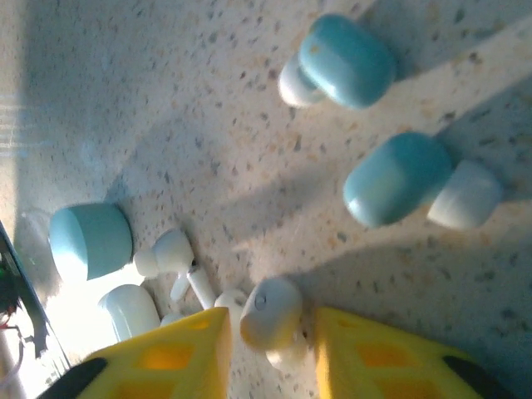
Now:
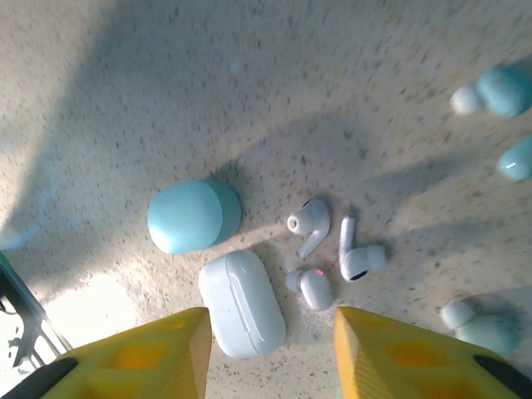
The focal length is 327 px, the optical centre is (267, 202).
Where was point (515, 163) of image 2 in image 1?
[357, 198]
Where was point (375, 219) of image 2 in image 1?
[236, 261]
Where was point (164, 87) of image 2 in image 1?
[66, 94]
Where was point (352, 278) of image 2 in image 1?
hidden
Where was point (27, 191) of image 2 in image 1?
[18, 202]
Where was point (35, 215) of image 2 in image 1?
[26, 225]
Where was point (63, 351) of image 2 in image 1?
[60, 351]
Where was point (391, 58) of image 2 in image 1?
[226, 25]
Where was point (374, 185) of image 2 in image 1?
[230, 214]
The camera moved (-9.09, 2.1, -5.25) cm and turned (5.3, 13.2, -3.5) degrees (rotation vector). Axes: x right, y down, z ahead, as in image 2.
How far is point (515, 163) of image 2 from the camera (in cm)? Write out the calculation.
Same point in image 1: (357, 198)
Lens distortion: small
With the camera's turn undone = (357, 198) rotated by (-5.3, -13.2, 3.5) degrees = (279, 231)
Parallax in x = 279 − 515 = -236 px
Pixels from centre = 279 − 267 = 12 px
Depth = (focal length × move right − pixels from centre × move ahead) ÷ parallax = (327 × (-9.09) − 12 × (-5.25)) ÷ (-236) = (-2972.43 − (-63)) ÷ (-236) = -2909.43 ÷ (-236) = 12.3 cm
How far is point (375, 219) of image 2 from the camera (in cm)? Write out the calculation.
Same point in image 1: (236, 261)
Lens distortion: small
With the camera's turn undone = (236, 261) rotated by (-5.3, -13.2, 3.5) degrees = (150, 292)
Parallax in x = 150 − 375 = -225 px
Pixels from centre = 150 − 267 = -117 px
Depth = (focal length × move right − pixels from centre × move ahead) ÷ parallax = (327 × (-9.09) − (-117) × (-5.25)) ÷ (-225) = (-2972.43 − 614.25) ÷ (-225) = -3586.68 ÷ (-225) = 15.9 cm
